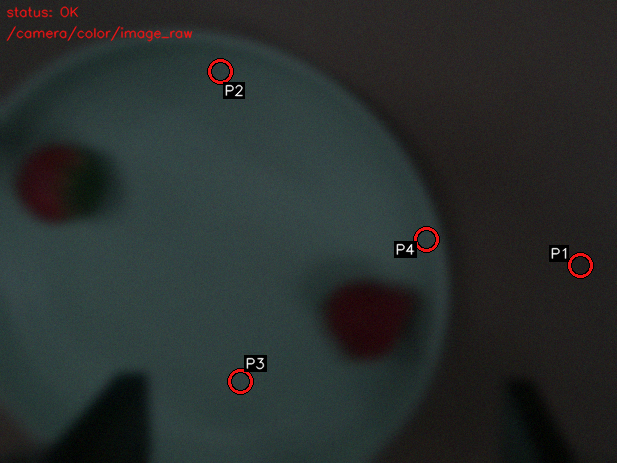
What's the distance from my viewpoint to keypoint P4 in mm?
248 millimetres
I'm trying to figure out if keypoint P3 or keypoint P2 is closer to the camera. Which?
keypoint P2
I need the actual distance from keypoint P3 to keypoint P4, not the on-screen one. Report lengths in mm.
108 millimetres
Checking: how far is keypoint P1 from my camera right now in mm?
264 millimetres
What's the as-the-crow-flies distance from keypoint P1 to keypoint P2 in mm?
165 millimetres
